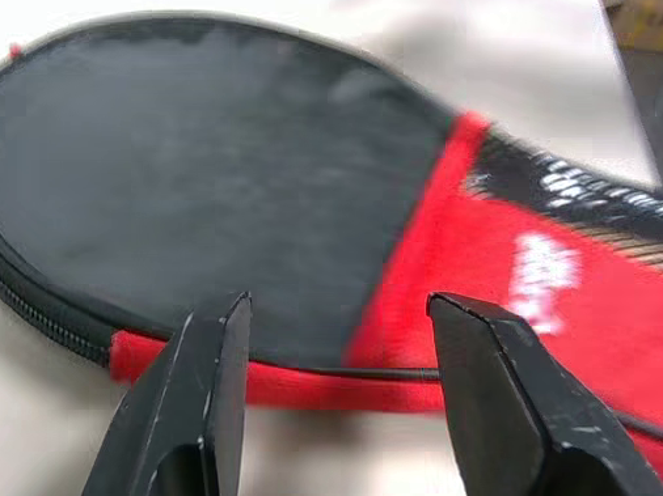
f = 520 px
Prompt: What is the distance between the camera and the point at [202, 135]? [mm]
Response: ~188 millimeters.

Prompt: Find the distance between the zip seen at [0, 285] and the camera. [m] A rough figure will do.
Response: ~0.13 meters.

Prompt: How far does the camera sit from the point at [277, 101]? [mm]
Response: ~211 millimeters.

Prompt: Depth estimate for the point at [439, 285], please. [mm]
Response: ~150 millimeters.

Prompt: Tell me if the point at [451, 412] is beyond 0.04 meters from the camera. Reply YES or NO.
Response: YES.

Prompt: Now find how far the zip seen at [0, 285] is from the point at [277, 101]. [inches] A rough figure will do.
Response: ~5 inches.

